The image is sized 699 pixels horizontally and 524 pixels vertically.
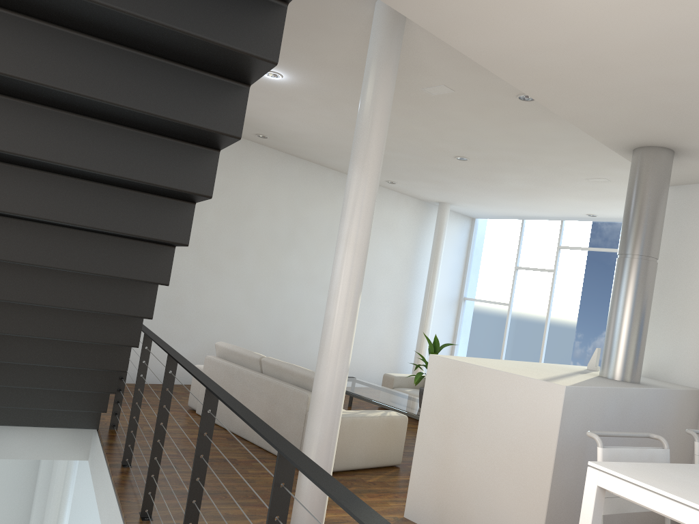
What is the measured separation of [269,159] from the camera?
6.07 metres

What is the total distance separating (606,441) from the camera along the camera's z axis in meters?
2.91

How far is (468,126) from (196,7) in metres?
3.10

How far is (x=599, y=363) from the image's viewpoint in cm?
694

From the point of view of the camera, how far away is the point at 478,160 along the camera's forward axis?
17.2ft

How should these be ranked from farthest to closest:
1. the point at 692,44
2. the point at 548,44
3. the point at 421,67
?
the point at 421,67, the point at 548,44, the point at 692,44

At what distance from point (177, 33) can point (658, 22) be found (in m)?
1.66

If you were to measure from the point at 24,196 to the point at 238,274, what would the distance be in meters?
3.94

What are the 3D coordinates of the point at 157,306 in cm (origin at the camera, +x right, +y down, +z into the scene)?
(-172, 25, 541)

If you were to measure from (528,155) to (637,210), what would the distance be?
150cm

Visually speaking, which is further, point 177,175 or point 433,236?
point 433,236

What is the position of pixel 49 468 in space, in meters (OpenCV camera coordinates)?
(-2.47, 1.57, 4.98)

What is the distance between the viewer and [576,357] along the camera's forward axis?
715 centimetres

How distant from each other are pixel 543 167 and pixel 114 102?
4.16m

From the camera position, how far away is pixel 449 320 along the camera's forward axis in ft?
27.2

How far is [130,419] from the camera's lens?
3202mm

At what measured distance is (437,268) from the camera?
754 centimetres

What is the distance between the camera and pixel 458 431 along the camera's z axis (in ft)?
9.62

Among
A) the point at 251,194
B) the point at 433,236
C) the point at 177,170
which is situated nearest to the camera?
the point at 177,170

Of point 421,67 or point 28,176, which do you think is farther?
point 421,67

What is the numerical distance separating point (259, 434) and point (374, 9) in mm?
2124

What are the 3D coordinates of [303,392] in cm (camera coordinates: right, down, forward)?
(-28, 70, 370)

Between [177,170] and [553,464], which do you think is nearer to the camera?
[177,170]
